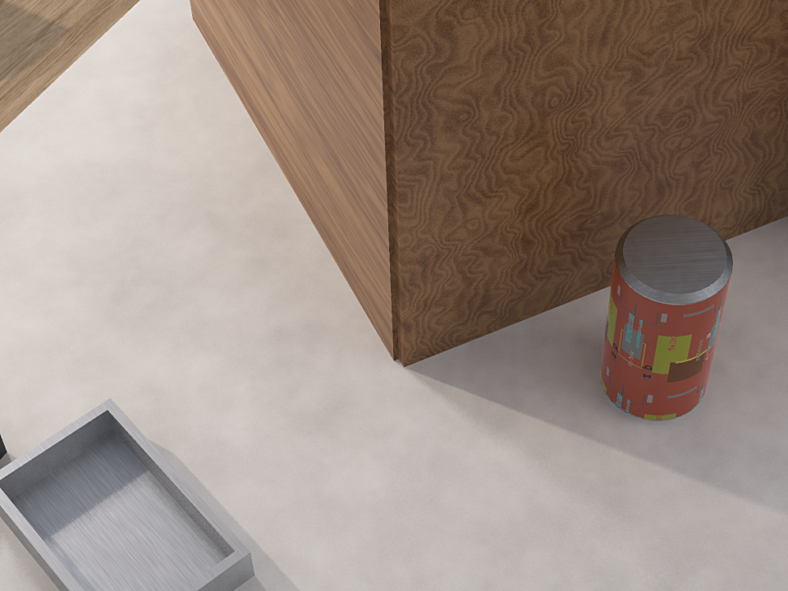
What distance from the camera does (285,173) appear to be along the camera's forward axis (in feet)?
3.638

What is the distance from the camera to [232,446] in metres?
0.973

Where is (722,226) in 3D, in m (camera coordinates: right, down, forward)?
(0.216, -0.046, 1.051)

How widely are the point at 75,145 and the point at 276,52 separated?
0.203 metres

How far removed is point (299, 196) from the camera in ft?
3.589

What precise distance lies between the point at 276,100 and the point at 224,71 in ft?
0.441

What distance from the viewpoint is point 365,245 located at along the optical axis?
973 millimetres

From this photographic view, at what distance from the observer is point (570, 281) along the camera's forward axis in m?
1.019

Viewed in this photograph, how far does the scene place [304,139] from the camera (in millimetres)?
1022

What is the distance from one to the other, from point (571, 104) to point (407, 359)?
205 millimetres

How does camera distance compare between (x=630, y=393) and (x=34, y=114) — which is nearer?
(x=630, y=393)

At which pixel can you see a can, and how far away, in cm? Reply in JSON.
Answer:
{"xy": [664, 315], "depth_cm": 89.3}

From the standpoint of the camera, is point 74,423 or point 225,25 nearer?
point 74,423

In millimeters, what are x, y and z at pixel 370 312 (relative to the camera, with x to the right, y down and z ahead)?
(-15, 11, 1021)

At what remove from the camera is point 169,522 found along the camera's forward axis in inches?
36.87

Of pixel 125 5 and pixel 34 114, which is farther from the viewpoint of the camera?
pixel 125 5

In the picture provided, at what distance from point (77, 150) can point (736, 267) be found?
0.464m

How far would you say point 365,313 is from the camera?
40.72 inches
